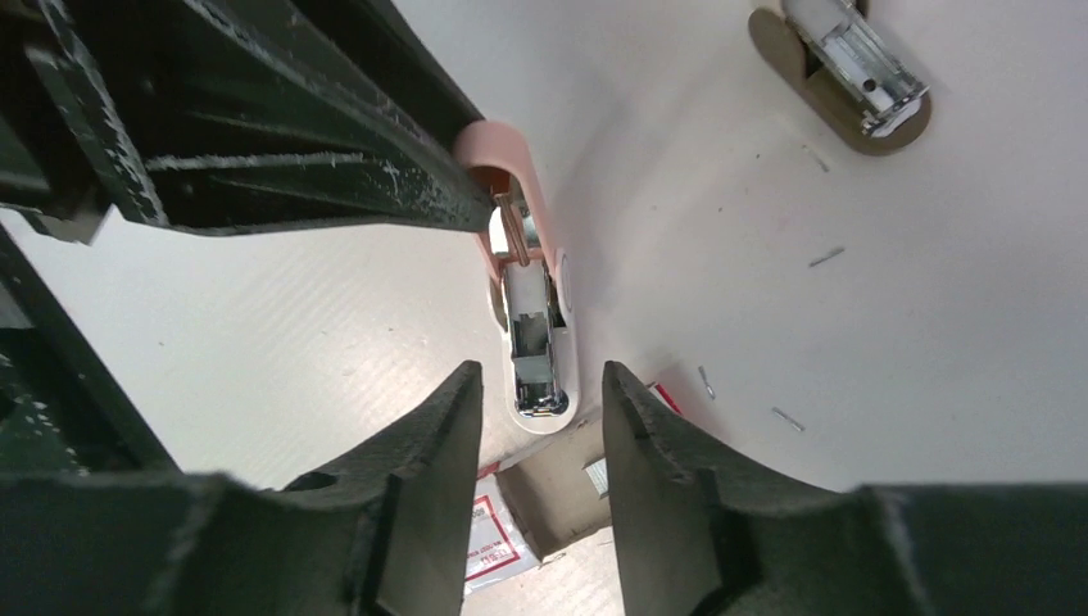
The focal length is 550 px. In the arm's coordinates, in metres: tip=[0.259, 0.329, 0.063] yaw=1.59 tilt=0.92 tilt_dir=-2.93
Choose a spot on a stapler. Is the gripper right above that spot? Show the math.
Stapler: pixel (533, 321)
Spot straight below the gripper: (580, 356)
Offset right in the image ≈ -0.014 m
Offset up in the image ≈ 0.013 m
Image right, in the arm's axes = (cos(yaw), sin(yaw)) = (cos(1.59), sin(1.59)) = (-0.019, 1.000)
Image up, in the arm's axes = (-sin(yaw), cos(yaw)) = (-1.000, -0.019)
Move = offset right × image right + offset up × image up = -0.014 × (-0.019, 1.000) + 0.013 × (-1.000, -0.019) = (-0.013, -0.014) m
Goal = tip + move = (0.259, 0.329) + (-0.013, -0.014) = (0.246, 0.315) m
Length of the move = √((-0.013)² + (-0.014)²) = 0.019 m
Lined up (within 0.02 m)? 0.019 < 0.02, so yes
